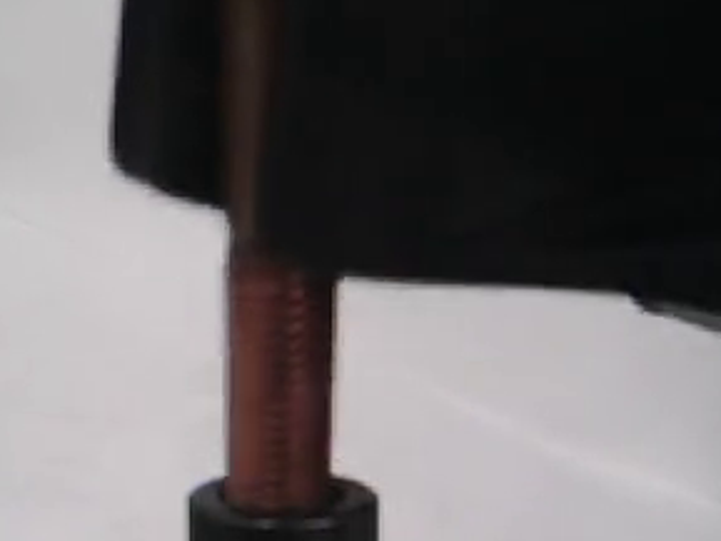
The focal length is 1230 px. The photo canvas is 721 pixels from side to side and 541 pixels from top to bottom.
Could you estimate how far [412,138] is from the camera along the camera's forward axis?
0.315ft

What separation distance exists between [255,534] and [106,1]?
71.4 cm

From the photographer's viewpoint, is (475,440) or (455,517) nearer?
(455,517)

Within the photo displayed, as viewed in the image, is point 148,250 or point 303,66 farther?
point 148,250

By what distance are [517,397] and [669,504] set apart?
0.11 m

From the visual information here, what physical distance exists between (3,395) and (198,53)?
23.92 inches

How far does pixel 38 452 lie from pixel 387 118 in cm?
57.4

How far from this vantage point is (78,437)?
0.65 m

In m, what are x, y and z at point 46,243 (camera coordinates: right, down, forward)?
(-0.217, -0.019, 0.841)

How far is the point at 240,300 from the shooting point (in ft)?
0.34

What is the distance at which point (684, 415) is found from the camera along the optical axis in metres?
0.73

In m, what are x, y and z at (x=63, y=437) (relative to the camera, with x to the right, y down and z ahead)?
(-0.160, 0.090, 0.650)

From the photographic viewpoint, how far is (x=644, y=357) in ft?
2.38

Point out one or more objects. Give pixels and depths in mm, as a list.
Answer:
- black sleeve (280, 532): 101 mm

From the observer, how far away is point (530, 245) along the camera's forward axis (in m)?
0.10

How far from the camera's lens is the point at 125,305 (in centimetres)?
80.2

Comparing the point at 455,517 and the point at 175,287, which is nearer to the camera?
the point at 455,517

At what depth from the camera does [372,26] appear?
0.304 feet
